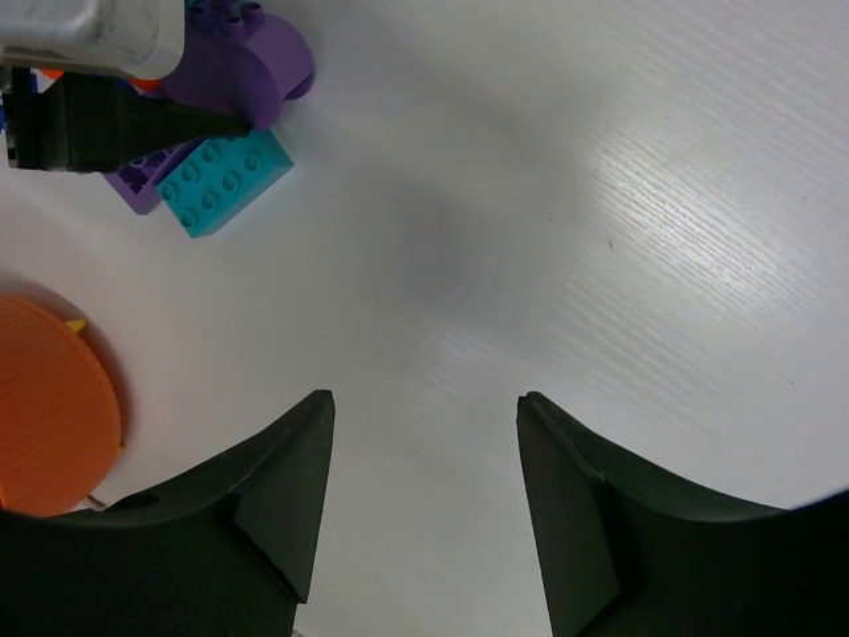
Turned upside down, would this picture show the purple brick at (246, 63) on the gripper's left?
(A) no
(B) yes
A
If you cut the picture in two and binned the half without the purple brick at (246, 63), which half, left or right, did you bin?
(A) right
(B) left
A
